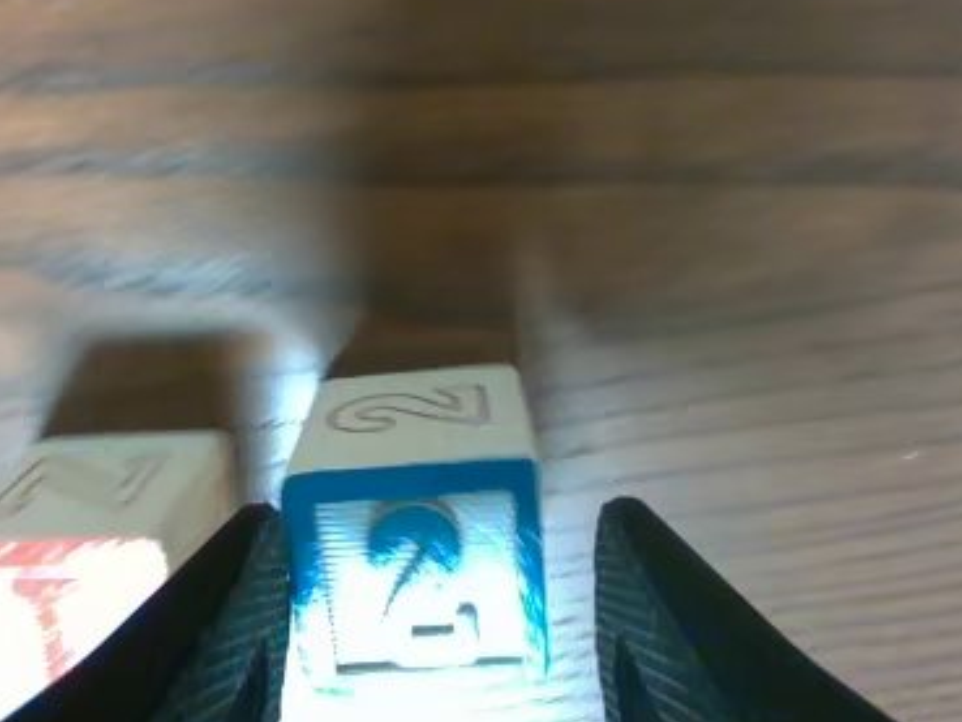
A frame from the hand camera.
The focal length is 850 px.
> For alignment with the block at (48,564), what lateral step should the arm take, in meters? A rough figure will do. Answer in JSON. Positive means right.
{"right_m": -0.04}
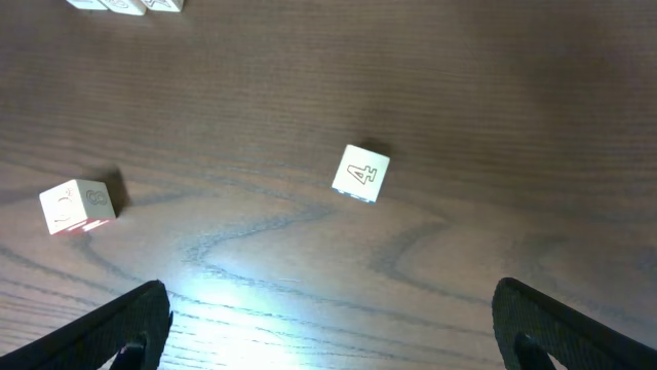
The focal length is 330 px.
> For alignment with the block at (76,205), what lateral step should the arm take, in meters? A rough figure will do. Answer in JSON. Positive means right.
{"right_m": -0.17}
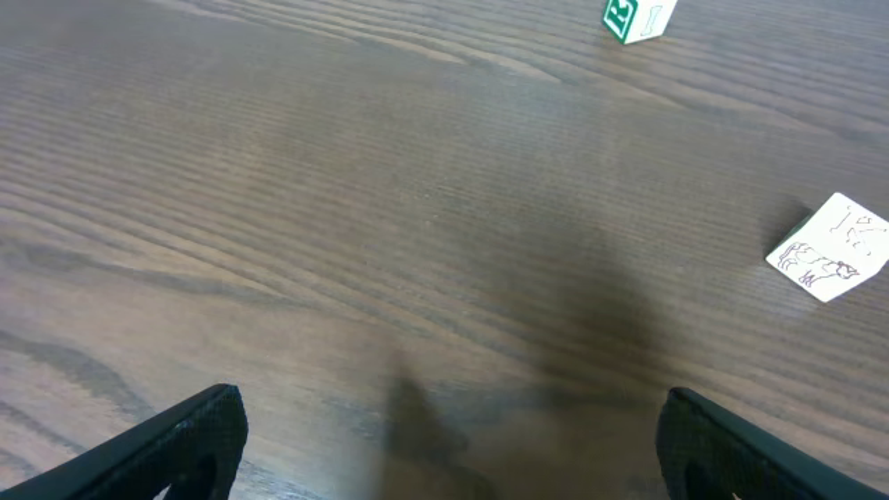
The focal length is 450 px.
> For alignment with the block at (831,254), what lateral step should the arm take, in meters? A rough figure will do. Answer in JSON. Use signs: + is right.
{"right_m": 0.16}
